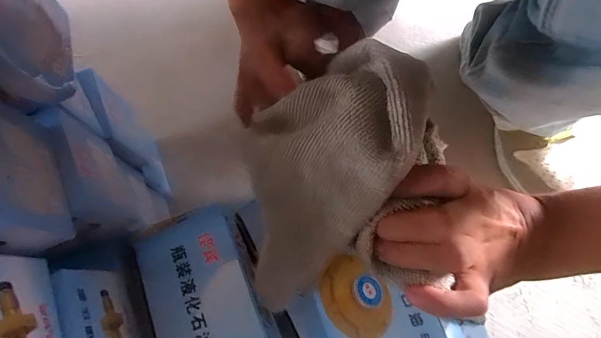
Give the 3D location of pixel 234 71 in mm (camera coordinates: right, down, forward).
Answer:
(-86, -127, 484)

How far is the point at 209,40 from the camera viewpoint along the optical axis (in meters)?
0.52

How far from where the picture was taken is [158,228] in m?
0.29

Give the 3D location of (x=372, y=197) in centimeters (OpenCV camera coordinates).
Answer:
(3.6, 1.4, 18.6)

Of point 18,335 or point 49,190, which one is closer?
point 18,335

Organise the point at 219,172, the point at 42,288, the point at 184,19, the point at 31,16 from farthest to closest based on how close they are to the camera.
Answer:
the point at 184,19
the point at 219,172
the point at 31,16
the point at 42,288

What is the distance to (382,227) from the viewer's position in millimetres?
193

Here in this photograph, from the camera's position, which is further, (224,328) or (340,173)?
(224,328)

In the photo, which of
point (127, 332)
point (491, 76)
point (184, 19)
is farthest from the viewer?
point (184, 19)

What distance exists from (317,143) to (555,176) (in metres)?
0.34

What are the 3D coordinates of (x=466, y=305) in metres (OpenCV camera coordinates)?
(0.083, 0.068, 0.186)

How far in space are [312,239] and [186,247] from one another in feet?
0.40

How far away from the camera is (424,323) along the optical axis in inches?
7.88

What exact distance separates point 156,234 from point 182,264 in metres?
0.03

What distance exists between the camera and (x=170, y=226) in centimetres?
28.8

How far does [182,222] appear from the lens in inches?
11.41

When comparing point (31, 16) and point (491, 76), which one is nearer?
point (31, 16)

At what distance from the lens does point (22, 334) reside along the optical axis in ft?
0.55

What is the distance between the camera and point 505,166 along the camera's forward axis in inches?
17.23

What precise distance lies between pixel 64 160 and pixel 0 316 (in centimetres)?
9.9

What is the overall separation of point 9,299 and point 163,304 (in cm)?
11.5

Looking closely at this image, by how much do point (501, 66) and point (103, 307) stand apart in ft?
1.07

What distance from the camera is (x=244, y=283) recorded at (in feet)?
0.90
